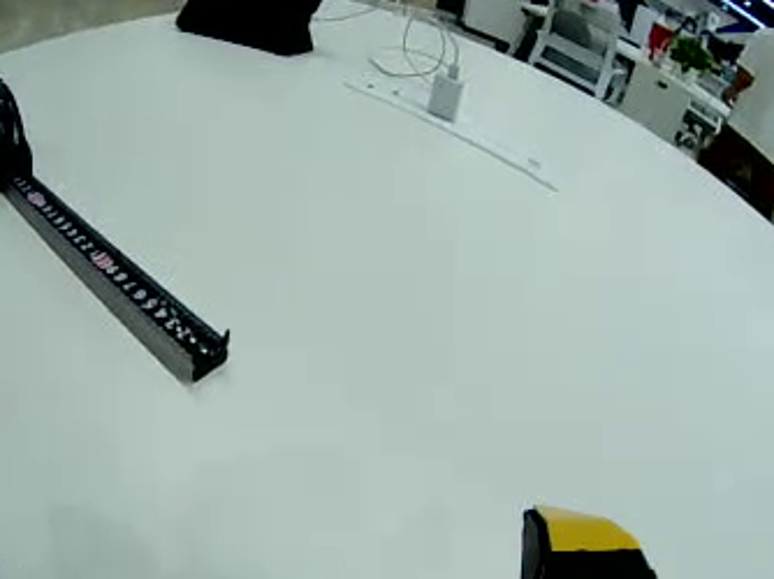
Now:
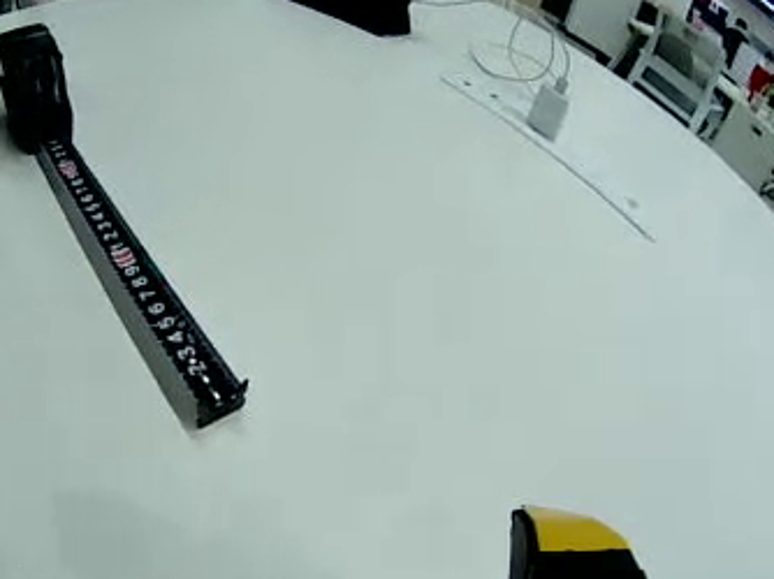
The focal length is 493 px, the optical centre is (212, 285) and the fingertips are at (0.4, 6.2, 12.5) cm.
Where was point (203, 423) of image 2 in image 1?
[198, 376]
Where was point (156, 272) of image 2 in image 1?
[133, 266]
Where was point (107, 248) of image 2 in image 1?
[87, 255]
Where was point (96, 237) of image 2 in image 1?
[74, 248]
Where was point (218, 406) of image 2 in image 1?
[210, 357]
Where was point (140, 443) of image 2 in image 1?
[138, 407]
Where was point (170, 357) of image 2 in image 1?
[160, 329]
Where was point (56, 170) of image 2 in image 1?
[26, 201]
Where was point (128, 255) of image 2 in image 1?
[106, 258]
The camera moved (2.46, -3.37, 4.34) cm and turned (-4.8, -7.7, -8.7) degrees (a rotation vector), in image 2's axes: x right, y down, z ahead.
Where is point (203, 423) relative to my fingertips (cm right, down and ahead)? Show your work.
In image 1: (198, 376)
Lens distortion: small
Corrected for the turn = (198, 376) rotated by (4.8, 7.7, 8.7) degrees = (254, 336)
Parallax in y = 336 − 423 = -87 px
Pixels from centre = 336 − 285 = 51 px
Depth = (focal length × move down − pixels from centre × move ahead) ÷ parallax = (493 × (-3.37) − 51 × 4.34) ÷ (-87) = (-1661.41 − 221.34) ÷ (-87) = -1882.75 ÷ (-87) = 21.6 cm
Right of the camera ≈ -0.4 cm
Down from the camera ≈ 6.2 cm
From the fingertips = (right, down, depth) − fingertips = (-0.4, 6.2, 21.6) − (0.4, 6.2, 12.5) = (-0.8, 0.0, 9.1) cm
Between the fingers? no
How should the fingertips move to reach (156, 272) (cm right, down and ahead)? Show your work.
In image 1: (133, 266)
Lens distortion: small
Corrected for the turn = (133, 266) rotated by (4.8, 7.7, 8.7) degrees = (206, 218)
Parallax in y = 218 − 272 = -54 px
Pixels from centre = 218 − 285 = -67 px
Depth = (focal length × move down − pixels from centre × move ahead) ÷ parallax = (493 × (-3.37) − (-67) × 4.34) ÷ (-54) = (-1661.41 − (-290.78)) ÷ (-54) = -1370.63 ÷ (-54) = 25.4 cm
Right of the camera = (x − centre x) × depth ÷ focal length = (156 − 212) × 25.4 ÷ 493 = -2.9 cm
Down from the camera = (y − centre y) × depth ÷ focal length = (272 − 285) × 25.4 ÷ 493 = -0.7 cm
From the fingertips = (right, down, depth) − fingertips = (-2.9, -0.7, 25.4) − (0.4, 6.2, 12.5) = (-3.3, -6.9, 12.9) cm
Between the fingers? no
